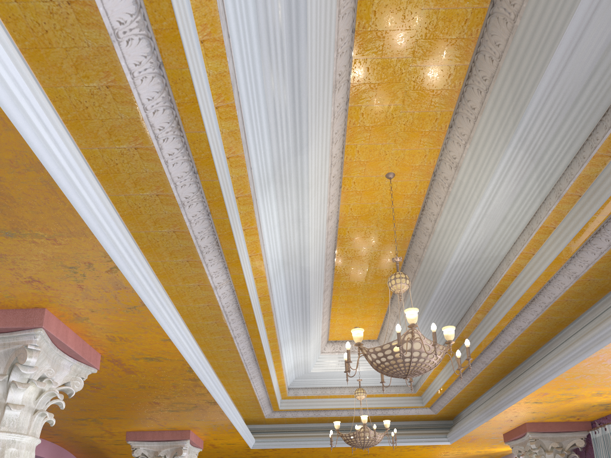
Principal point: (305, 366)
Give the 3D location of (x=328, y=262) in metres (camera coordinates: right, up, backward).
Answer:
(0.28, 1.29, -6.33)

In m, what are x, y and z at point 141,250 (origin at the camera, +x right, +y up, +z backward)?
(-1.31, 0.93, -4.10)

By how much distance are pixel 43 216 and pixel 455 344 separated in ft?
18.9

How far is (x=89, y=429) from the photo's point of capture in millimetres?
8071

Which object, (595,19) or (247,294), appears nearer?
(595,19)

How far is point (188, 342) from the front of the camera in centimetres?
477

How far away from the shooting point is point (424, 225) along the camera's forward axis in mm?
5676

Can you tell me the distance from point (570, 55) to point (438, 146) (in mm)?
1499

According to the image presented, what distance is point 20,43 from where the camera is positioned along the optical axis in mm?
2365

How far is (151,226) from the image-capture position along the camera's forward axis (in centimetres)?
379

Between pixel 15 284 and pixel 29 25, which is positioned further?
pixel 15 284

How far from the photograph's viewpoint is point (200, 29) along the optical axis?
8.62 feet

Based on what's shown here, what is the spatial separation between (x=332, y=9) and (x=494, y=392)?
255 inches

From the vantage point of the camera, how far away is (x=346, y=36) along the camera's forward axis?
11.5ft

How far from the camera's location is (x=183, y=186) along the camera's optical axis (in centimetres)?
342

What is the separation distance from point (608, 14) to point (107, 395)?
5.78 metres

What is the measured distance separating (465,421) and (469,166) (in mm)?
5439

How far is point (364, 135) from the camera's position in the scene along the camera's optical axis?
4.51m

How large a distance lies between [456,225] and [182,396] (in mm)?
3700

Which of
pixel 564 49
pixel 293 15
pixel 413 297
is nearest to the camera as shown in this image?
pixel 293 15

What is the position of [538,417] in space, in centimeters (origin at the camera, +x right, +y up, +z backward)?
(362, -80, -795)

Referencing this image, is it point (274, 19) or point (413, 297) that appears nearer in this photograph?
point (274, 19)

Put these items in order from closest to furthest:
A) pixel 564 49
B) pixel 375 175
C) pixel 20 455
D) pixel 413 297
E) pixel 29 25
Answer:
pixel 29 25 → pixel 564 49 → pixel 20 455 → pixel 375 175 → pixel 413 297
